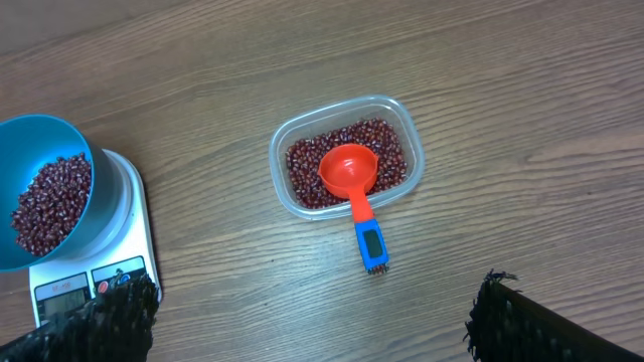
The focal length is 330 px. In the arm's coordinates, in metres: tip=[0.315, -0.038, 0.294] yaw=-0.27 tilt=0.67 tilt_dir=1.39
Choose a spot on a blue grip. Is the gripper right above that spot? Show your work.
Blue grip: at (372, 245)
Where the gripper would land: (339, 270)
Error right in the image ≈ 0.033 m
Error up in the image ≈ 0.025 m
Image right, in the arm's axes = (cos(yaw), sin(yaw)) = (cos(-0.27), sin(-0.27)) = (0.964, -0.267)
Image up, in the arm's axes = (-sin(yaw), cos(yaw)) = (0.267, 0.964)
Move = error right × image right + error up × image up = 0.033 × (0.964, -0.267) + 0.025 × (0.267, 0.964) = (0.038, 0.015) m
Target = tip + move = (0.315, -0.038) + (0.038, 0.015) = (0.353, -0.023) m
Length of the move = √(0.038² + 0.015²) = 0.041 m
Lined up (within 0.02 m)? 0.041 ≥ 0.02, so no
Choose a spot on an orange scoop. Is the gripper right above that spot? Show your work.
Orange scoop: at (347, 171)
Where the gripper would land: (339, 270)
Error right in the image ≈ 0.012 m
Error up in the image ≈ 0.112 m
Image right, in the arm's axes = (cos(yaw), sin(yaw)) = (cos(-0.27), sin(-0.27)) = (0.964, -0.267)
Image up, in the arm's axes = (-sin(yaw), cos(yaw)) = (0.267, 0.964)
Move = error right × image right + error up × image up = 0.012 × (0.964, -0.267) + 0.112 × (0.267, 0.964) = (0.041, 0.105) m
Target = tip + move = (0.315, -0.038) + (0.041, 0.105) = (0.356, 0.067) m
Length of the move = √(0.041² + 0.105²) = 0.113 m
Lined up (within 0.02 m)? 0.113 ≥ 0.02, so no
